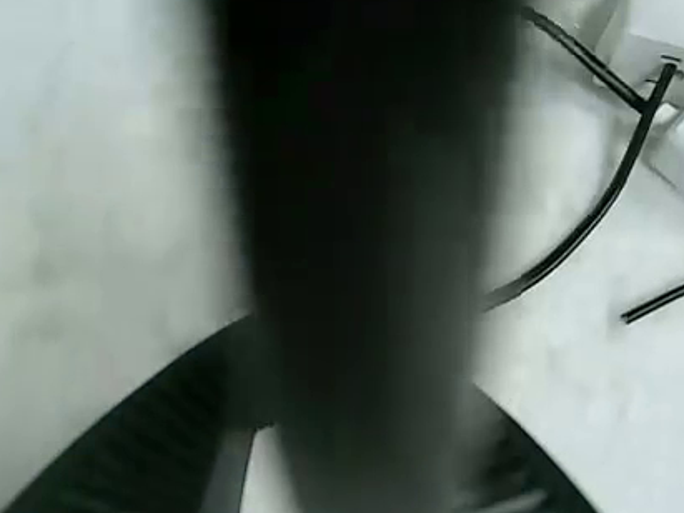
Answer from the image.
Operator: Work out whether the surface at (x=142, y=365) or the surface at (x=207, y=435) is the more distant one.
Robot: The surface at (x=142, y=365) is farther.
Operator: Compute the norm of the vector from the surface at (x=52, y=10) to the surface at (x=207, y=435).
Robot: Roughly 224 mm.
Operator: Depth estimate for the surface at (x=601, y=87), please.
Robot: Approximately 266 mm.
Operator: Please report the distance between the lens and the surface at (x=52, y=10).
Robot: Approximately 273 mm.
